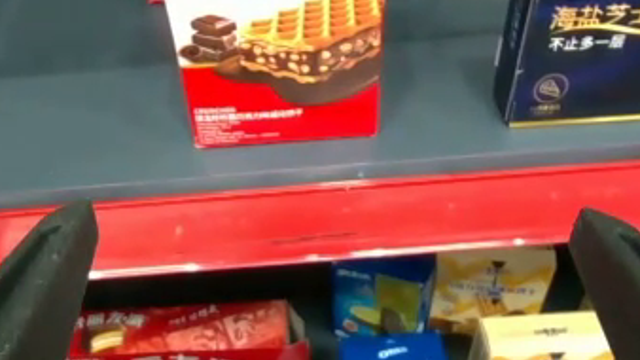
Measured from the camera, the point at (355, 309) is 620 millimetres away.
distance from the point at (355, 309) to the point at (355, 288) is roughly 27 millimetres
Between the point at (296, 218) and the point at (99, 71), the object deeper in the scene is the point at (99, 71).
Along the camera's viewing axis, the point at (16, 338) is 81 millimetres out.
